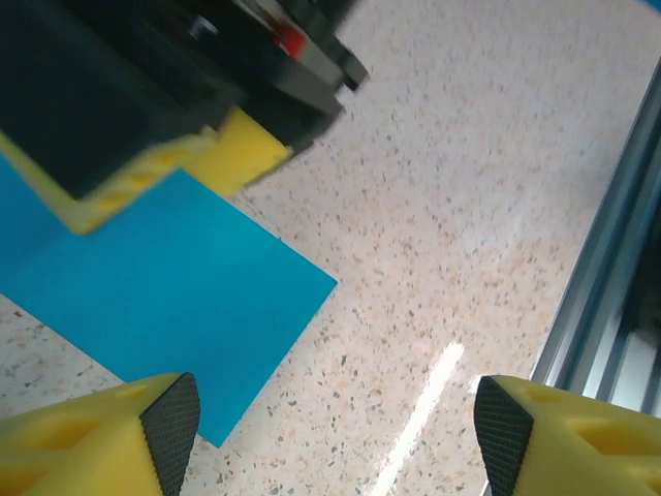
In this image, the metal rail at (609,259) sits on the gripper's right.
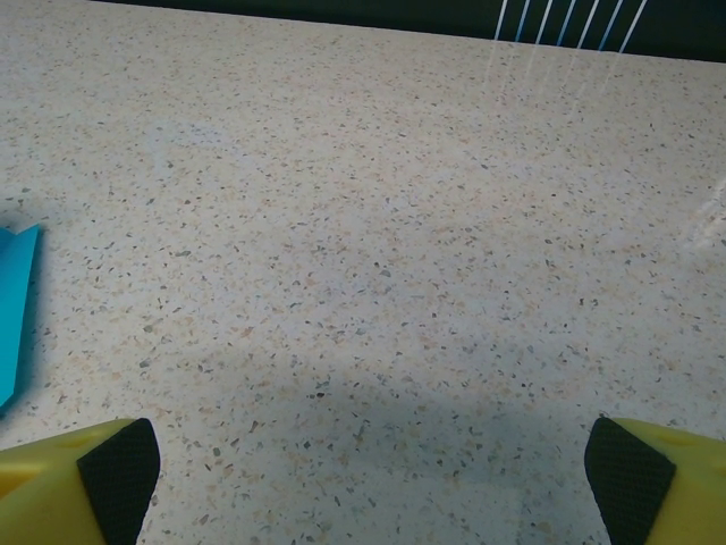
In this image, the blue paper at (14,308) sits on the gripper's left.
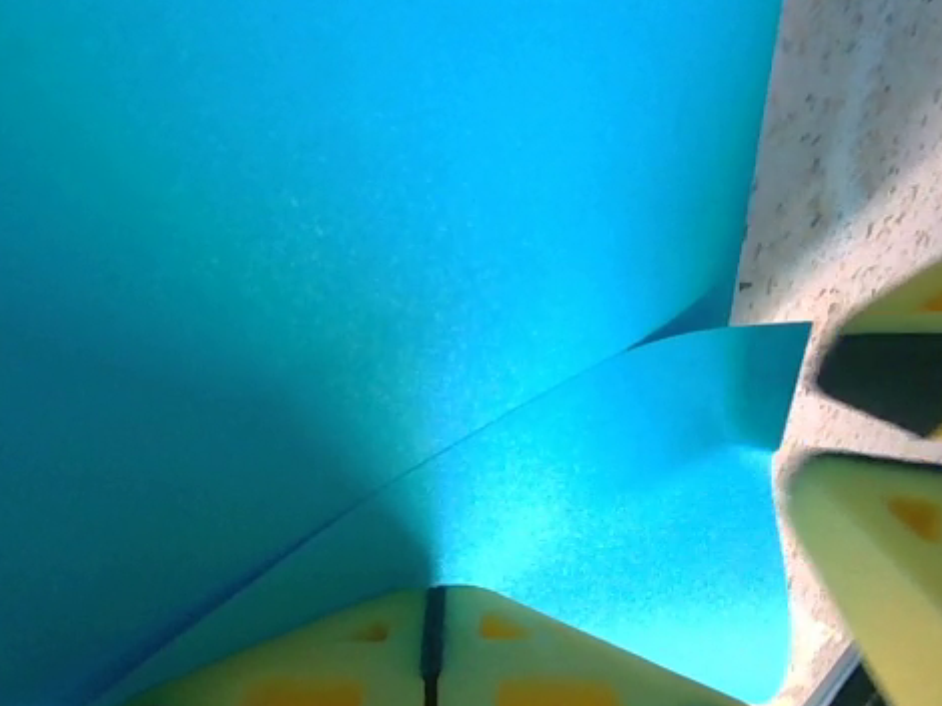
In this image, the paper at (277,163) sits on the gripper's left.
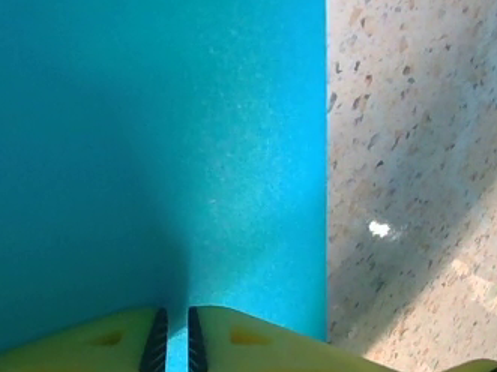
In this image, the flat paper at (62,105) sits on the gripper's left.
